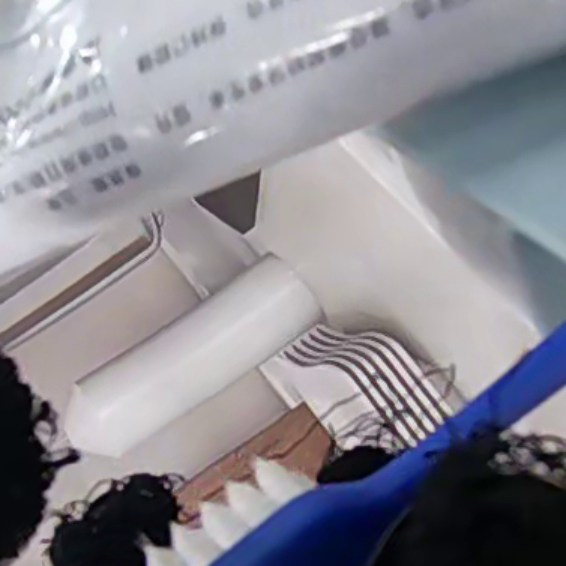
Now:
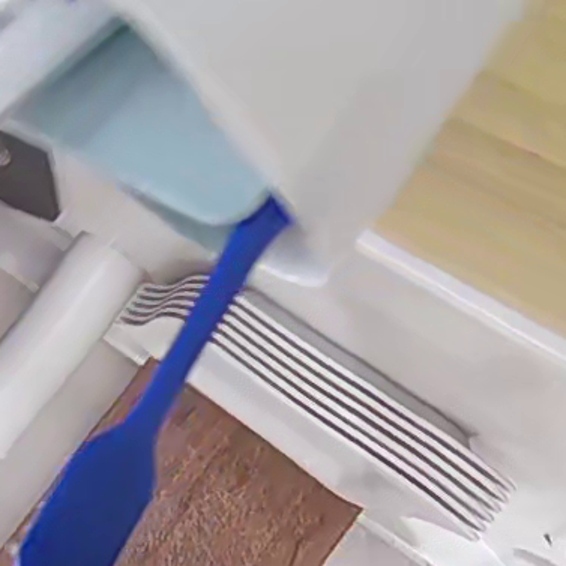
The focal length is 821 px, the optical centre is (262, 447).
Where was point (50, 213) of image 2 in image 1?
[242, 224]
